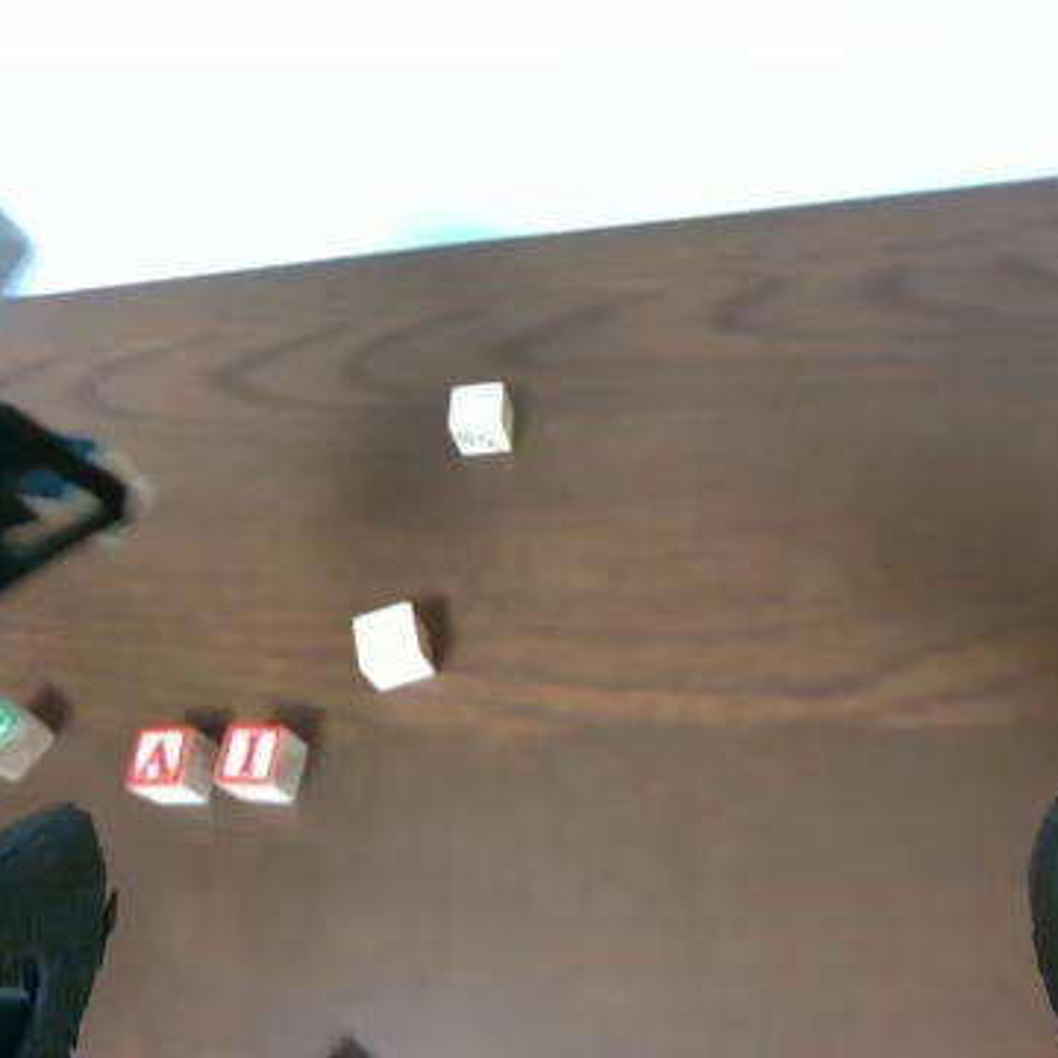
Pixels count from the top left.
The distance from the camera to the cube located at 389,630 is 48.0 cm.
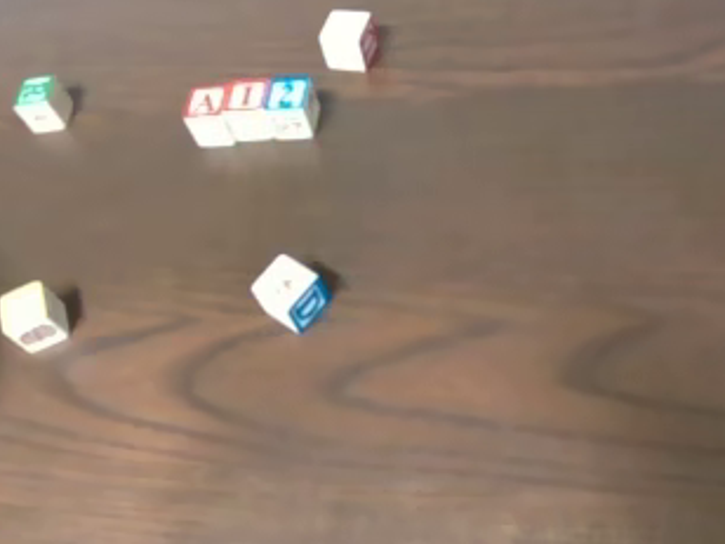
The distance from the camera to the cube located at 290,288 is 45.3 cm.
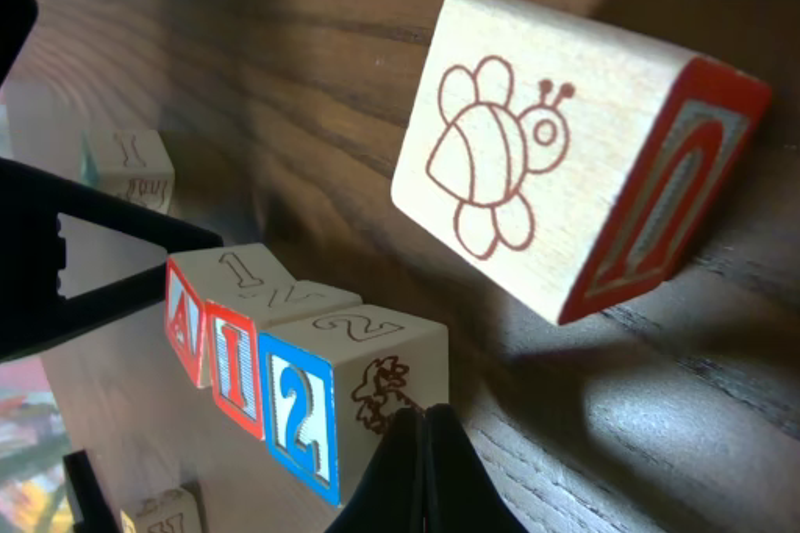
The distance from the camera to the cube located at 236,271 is 14.5 cm.
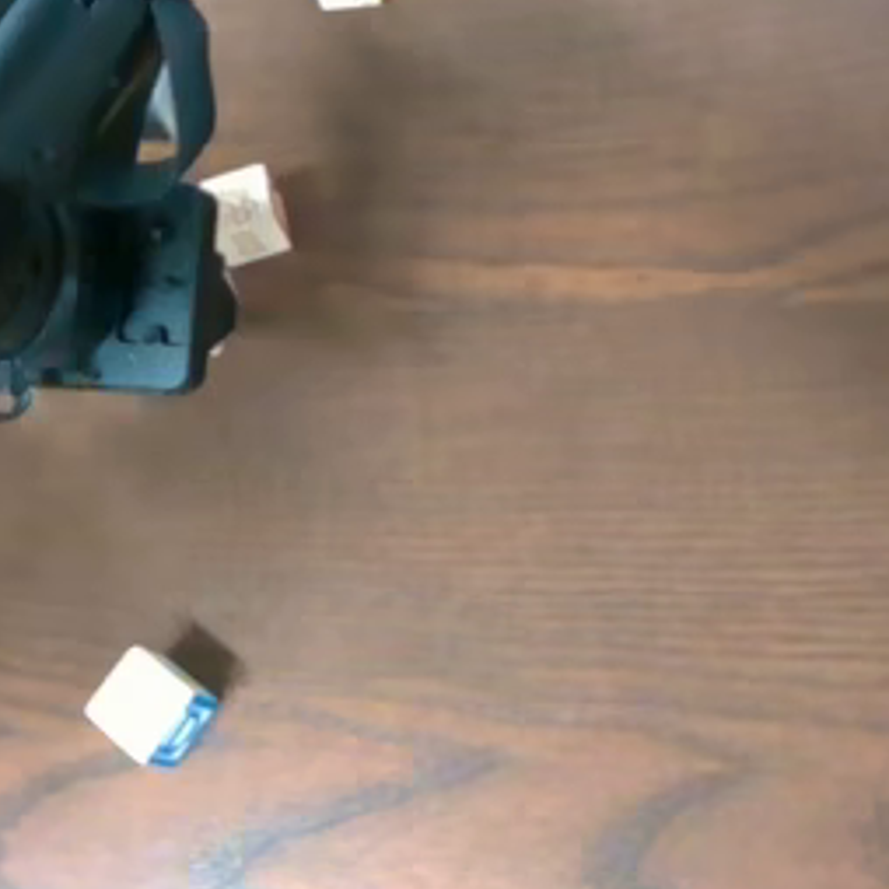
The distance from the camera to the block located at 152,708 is 40.8 cm.
